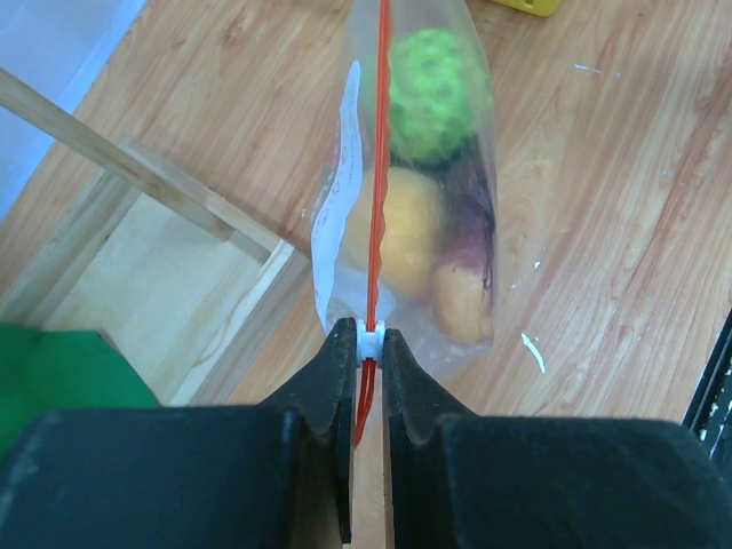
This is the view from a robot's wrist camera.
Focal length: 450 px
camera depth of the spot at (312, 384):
0.092 metres.
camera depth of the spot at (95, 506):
0.030 metres.
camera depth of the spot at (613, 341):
0.340 metres.
